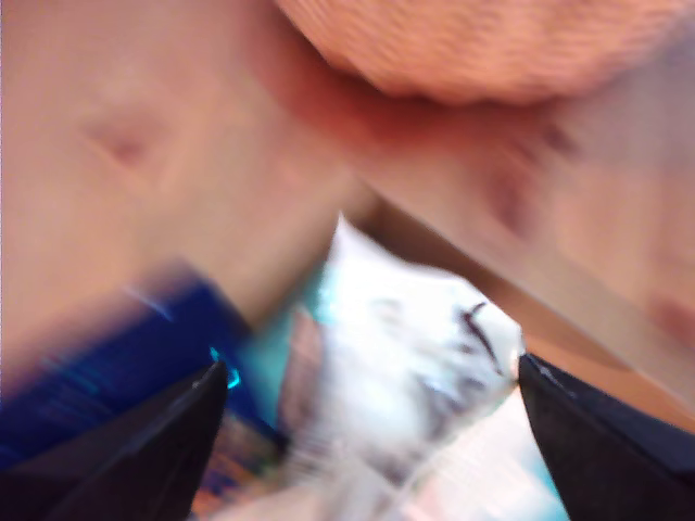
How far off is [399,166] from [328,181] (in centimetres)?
3.6

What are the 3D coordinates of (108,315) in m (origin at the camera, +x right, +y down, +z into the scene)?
(-0.105, 0.021, 0.211)

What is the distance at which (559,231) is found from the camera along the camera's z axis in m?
0.24

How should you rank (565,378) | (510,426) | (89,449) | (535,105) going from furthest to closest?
(535,105)
(510,426)
(565,378)
(89,449)

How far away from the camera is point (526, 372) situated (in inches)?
5.05

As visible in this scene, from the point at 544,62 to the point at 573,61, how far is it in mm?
16

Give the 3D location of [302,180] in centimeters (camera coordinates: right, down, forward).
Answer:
(-2.5, -4.1, 23.6)

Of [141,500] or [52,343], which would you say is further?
[52,343]

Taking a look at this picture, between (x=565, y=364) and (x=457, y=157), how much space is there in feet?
0.36

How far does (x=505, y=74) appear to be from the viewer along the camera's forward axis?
21.1 centimetres

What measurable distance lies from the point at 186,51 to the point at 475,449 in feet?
0.77

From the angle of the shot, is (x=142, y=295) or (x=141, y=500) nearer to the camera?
(x=141, y=500)

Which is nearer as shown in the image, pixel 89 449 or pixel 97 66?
pixel 89 449

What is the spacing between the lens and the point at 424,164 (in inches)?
9.53

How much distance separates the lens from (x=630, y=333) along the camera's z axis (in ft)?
0.73

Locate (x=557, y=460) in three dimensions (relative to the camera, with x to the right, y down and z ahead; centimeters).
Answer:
(4.6, 4.5, 11.3)

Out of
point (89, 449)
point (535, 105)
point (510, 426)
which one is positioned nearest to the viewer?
point (89, 449)

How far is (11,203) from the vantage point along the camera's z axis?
223 mm

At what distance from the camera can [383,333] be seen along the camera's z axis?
0.440ft

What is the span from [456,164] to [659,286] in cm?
11.0

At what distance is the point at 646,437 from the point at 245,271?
170 millimetres

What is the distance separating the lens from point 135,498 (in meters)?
0.09

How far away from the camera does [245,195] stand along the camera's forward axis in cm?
23.1
